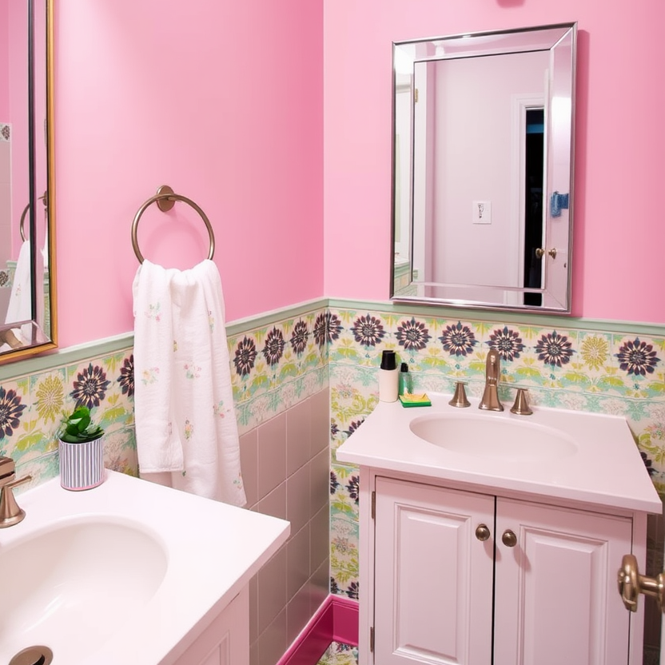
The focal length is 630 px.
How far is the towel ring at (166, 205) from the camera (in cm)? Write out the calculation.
Edge pixels: (130, 229), (213, 229)
Actual size ≈ 17.8 cm
Size in pixels = 213 − 130 = 83 px
Depth = focal length × actual size / size in pixels = 630 × 17.8 / 83 = 135.1 cm
